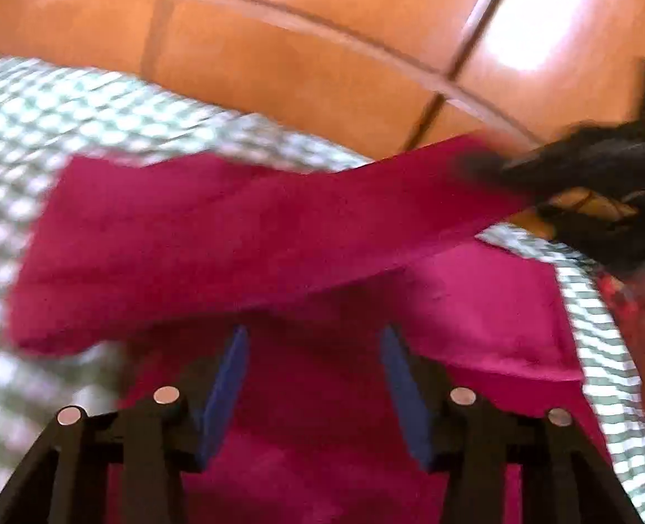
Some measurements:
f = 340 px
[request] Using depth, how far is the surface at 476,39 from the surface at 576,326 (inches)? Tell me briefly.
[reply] Around 16.5 in, point to point.
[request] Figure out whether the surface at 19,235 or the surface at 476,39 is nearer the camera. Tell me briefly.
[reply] The closer one is the surface at 19,235.
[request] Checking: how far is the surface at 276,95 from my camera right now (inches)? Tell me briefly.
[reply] The depth is 15.6 in.
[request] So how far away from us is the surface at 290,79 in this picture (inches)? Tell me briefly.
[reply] 15.0 in.
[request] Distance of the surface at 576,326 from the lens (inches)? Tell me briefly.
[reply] Roughly 15.5 in.
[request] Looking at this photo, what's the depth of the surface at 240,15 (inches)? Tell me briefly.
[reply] 12.5 in or so.
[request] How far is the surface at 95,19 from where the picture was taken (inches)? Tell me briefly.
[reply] It's roughly 11.5 in from the lens.
